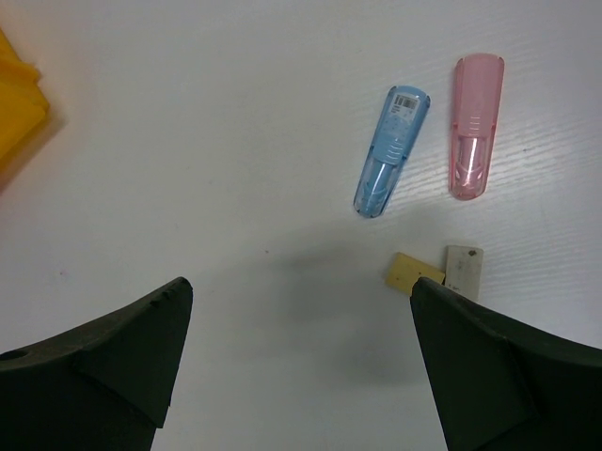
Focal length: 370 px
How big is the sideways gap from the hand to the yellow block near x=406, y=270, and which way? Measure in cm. right: 6.5
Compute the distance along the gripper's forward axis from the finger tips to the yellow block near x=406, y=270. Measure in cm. 5.0
